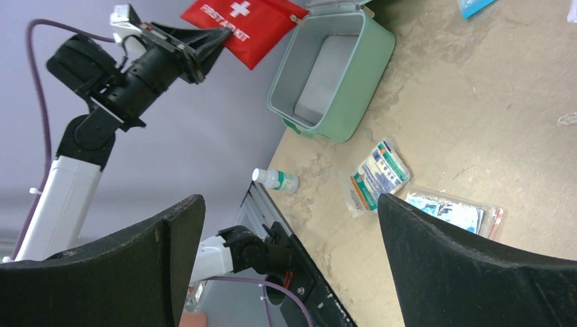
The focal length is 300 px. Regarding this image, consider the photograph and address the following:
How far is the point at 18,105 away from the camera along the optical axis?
571mm

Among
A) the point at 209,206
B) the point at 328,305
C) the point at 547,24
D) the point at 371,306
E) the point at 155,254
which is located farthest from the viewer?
the point at 209,206

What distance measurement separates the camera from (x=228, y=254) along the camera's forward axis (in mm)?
521

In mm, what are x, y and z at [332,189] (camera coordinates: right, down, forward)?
(74, 41, 573)

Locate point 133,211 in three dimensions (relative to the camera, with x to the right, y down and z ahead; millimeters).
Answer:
(-412, 111, 756)

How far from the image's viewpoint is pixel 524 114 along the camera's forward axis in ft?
1.092

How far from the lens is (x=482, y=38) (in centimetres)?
39.6

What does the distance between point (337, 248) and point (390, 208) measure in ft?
1.354

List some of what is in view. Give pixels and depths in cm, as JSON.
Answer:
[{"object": "pouch", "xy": [245, 21], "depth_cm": 47.4}, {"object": "kit", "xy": [371, 75], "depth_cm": 51.7}]

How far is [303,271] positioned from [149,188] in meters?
0.449

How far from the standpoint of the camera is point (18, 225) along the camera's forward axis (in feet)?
2.144

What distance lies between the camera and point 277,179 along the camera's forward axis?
64.3 centimetres

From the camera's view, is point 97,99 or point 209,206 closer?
point 97,99

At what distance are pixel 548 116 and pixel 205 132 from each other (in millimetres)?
656

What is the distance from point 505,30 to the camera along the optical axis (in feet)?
1.223

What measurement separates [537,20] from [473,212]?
23.9 centimetres

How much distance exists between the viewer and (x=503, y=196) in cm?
33.1

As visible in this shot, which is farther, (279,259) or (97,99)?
(279,259)
